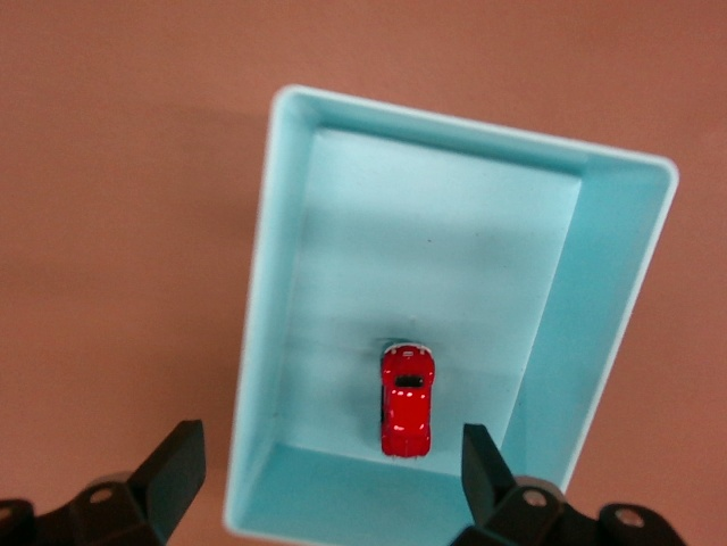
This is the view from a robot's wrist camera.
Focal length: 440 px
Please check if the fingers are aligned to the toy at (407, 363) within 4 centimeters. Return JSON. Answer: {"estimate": false}
